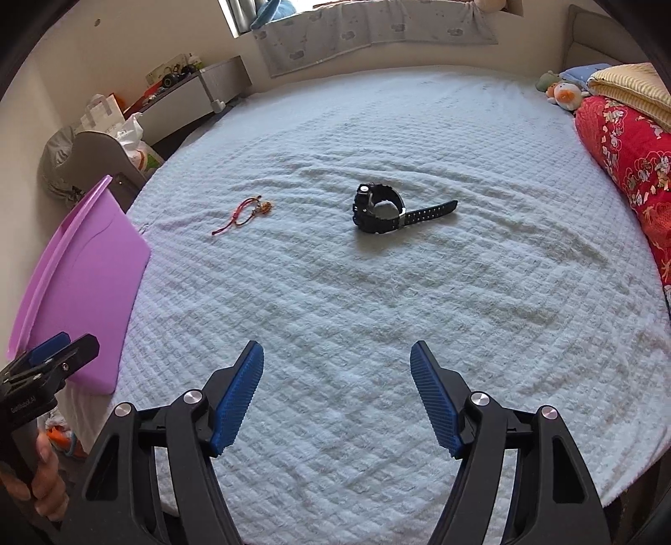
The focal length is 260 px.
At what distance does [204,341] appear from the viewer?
0.903 feet

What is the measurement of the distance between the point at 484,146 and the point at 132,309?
0.712 m

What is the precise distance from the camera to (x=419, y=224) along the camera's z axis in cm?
30.0

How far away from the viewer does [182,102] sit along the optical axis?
2.322ft

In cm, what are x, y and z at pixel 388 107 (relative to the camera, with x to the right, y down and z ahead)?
(13.4, -45.9, 54.0)

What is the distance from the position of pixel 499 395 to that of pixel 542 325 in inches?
3.46

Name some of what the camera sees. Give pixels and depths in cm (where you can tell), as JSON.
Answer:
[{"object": "yellow blanket", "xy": [629, 85]}, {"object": "watch", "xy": [384, 208], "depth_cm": 33.1}]

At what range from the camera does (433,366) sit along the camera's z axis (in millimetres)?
95

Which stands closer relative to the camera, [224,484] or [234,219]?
[224,484]

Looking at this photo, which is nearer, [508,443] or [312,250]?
[508,443]

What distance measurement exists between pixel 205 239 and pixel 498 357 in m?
0.436

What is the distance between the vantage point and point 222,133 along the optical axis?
716mm

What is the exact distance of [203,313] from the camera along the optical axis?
0.980 feet

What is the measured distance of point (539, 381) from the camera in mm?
172

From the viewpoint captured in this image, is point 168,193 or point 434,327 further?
point 168,193

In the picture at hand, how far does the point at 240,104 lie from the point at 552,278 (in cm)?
132.0

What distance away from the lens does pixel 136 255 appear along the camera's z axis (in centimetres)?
37.1

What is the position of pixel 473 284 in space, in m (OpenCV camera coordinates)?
(0.143, -0.002, 0.244)
